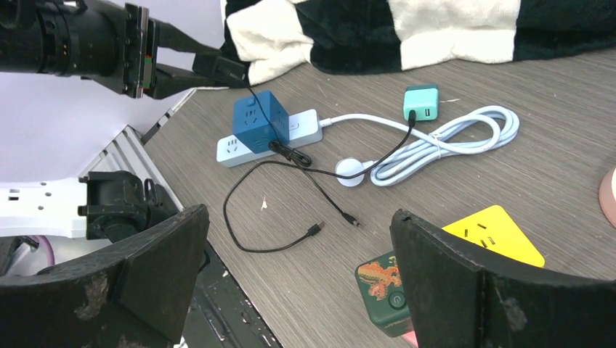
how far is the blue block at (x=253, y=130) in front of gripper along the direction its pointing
About 234 mm.
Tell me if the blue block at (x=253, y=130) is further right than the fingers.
Nope.
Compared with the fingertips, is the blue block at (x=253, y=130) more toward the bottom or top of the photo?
Top.
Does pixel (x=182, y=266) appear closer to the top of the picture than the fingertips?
Nope.
